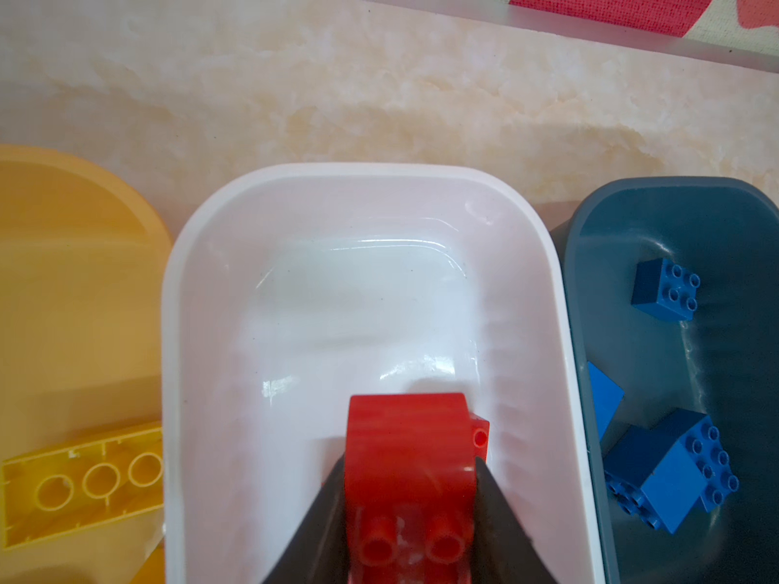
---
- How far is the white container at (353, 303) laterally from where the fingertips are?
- left 31 mm
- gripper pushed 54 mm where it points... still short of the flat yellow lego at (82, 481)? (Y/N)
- N
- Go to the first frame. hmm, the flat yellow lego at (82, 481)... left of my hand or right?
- left
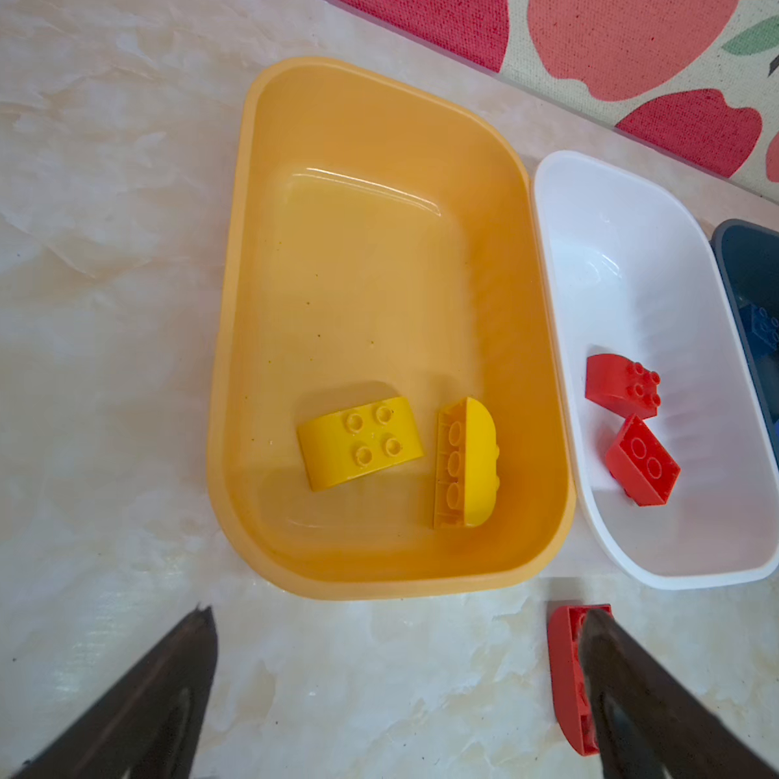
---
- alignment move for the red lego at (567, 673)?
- right 92 mm and down 147 mm
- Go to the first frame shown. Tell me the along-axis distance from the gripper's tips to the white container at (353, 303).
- roughly 105 mm
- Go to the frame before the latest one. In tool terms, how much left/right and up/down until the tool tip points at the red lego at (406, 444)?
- right 0 mm and up 22 mm
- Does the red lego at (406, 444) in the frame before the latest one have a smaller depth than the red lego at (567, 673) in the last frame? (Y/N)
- Y
